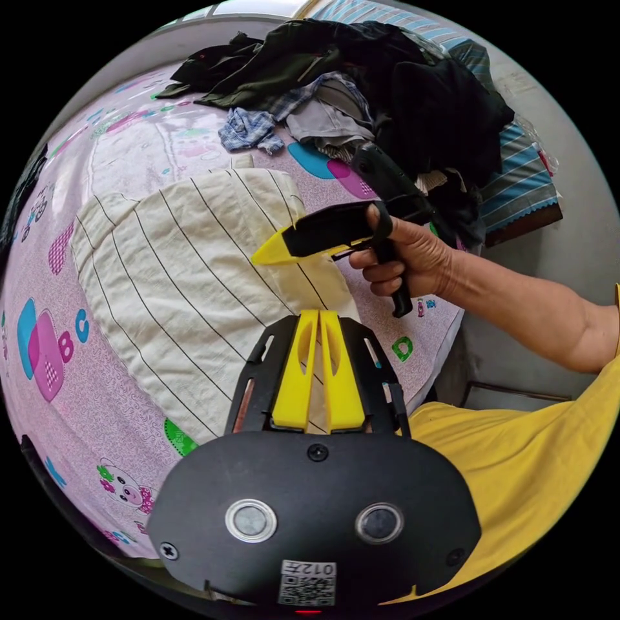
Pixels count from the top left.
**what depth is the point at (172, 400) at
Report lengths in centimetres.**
Roughly 10.4 cm.

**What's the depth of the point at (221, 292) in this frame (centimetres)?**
13.3 cm from the camera.

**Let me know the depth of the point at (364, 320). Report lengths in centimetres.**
Somewhere near 25.2 cm.

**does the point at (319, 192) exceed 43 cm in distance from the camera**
Nope.

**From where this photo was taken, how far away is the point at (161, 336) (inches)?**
The point at (161, 336) sits about 4.2 in away.

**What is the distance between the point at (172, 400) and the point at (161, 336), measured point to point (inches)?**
Roughly 1.9 in in a straight line.

